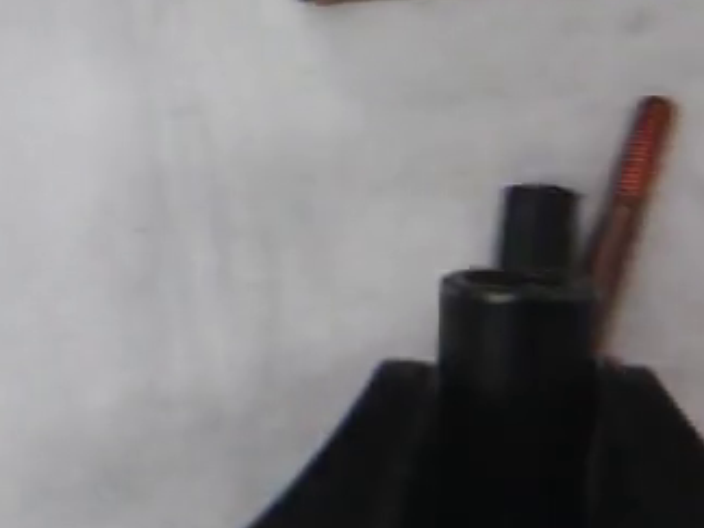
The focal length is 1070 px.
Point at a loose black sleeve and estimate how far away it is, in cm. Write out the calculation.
Location: (542, 220)
Endpoints: (501, 224), (574, 234)
Apparent size = √((574 − 501)² + (234 − 224)²) = 74 px
True size ≈ 1.7 cm
Distance from the camera = focal length × true size ÷ apparent size = 1070 × 1.7 ÷ 74 = 24.6 cm
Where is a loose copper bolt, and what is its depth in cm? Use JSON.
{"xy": [624, 224], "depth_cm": 25.9}
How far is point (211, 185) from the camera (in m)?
0.250
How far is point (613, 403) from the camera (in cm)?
10.5
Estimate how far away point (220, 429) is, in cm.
24.1
